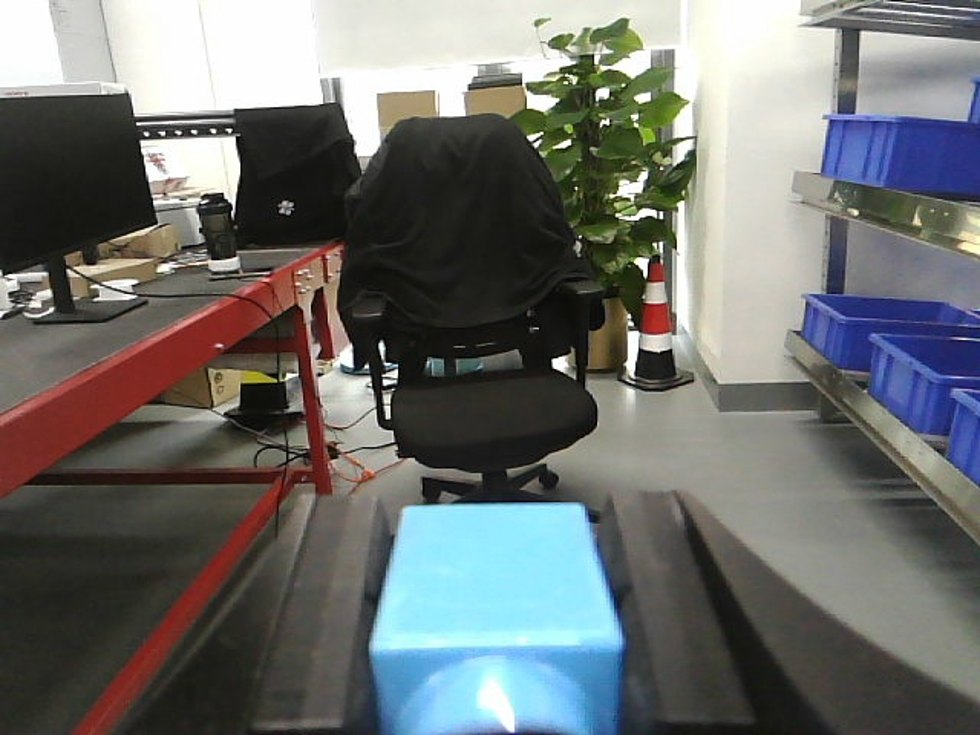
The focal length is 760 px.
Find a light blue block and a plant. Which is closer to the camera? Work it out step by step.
Light blue block: at (498, 636), depth ≈ 8.0 cm
Plant: at (617, 175), depth ≈ 292.8 cm
Depths: 8.0 < 292.8
Closer: light blue block
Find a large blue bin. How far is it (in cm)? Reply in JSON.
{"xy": [838, 320], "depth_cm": 213.4}
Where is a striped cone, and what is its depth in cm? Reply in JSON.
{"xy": [654, 374], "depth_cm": 299.5}
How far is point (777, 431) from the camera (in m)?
2.527
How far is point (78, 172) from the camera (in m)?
1.624
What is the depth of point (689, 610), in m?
0.083
